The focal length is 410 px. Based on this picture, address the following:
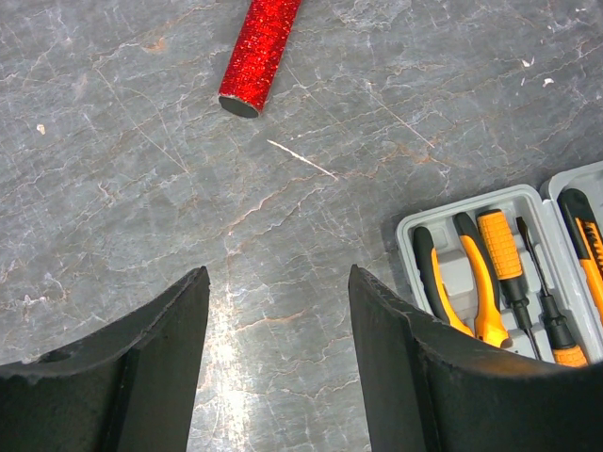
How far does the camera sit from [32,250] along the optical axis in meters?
0.334

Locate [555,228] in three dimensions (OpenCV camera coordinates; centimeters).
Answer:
(20.2, 0.2, 33.2)

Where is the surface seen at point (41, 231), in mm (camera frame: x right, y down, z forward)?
(-221, 4, 336)

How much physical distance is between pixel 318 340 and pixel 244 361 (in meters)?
0.063

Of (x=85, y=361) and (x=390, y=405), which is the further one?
(x=390, y=405)

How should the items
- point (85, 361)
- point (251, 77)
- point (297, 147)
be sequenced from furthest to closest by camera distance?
point (297, 147)
point (251, 77)
point (85, 361)

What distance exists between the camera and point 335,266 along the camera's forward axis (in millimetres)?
343

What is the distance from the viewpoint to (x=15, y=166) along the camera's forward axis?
342mm

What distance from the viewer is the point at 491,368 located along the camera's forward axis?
6.1cm

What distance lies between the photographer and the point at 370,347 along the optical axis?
0.377ft

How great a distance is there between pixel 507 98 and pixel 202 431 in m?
0.385

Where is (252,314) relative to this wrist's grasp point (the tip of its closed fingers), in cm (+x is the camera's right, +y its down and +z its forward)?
(-3.3, 5.5, 18.6)

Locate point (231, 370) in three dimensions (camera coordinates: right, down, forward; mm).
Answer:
(-58, 118, 329)

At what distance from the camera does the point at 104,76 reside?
354mm

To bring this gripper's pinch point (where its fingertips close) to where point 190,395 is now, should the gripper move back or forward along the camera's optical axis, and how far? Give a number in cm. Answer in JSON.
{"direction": "back", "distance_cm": 3.3}

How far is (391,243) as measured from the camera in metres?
0.347

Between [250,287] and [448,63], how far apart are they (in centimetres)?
26.4

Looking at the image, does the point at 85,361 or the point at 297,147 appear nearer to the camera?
the point at 85,361

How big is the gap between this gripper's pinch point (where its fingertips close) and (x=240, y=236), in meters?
0.198

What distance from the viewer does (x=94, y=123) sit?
0.349 m

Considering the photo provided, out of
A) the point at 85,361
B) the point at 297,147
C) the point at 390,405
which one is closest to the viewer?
the point at 85,361

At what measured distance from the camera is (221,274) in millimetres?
338

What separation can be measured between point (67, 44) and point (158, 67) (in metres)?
0.087

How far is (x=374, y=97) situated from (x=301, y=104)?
65 millimetres

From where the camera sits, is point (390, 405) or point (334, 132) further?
point (334, 132)

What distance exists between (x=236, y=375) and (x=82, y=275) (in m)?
0.154

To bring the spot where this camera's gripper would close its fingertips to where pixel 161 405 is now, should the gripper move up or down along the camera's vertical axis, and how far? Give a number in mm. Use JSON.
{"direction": "down", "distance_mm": 21}
